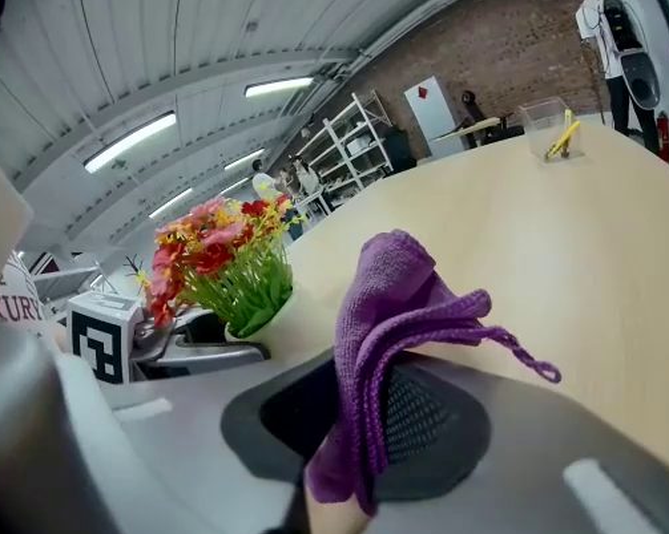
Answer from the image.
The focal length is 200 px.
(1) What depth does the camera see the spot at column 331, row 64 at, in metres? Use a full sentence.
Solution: The distance between the lens and the spot at column 331, row 64 is 2.975m.
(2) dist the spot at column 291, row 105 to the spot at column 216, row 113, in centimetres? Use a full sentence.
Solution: The straight-line distance between the spot at column 291, row 105 and the spot at column 216, row 113 is 187.4cm.
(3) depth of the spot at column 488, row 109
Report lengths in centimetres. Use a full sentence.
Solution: Along the camera's viewing axis, the spot at column 488, row 109 is 207.1cm out.
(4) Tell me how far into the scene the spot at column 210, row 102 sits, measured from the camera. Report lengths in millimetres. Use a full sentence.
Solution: The spot at column 210, row 102 is at a depth of 2496mm.
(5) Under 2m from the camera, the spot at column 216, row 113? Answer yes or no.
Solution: no
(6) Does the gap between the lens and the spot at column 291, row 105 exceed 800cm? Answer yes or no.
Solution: no
